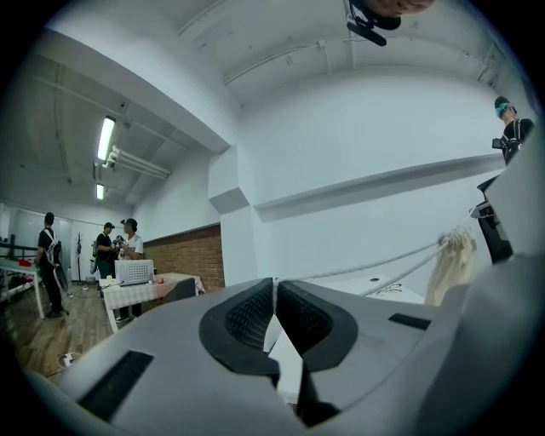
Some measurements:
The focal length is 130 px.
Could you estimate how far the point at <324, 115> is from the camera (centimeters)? It's 109.5 cm away.
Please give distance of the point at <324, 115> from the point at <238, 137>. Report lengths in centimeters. Straight line: 104.4 cm.
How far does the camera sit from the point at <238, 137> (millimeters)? Approximately 1453 mm.
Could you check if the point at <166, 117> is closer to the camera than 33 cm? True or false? False.
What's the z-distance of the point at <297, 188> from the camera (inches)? Estimated at 43.4 in.
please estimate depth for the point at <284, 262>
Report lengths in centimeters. About 119.4 cm.
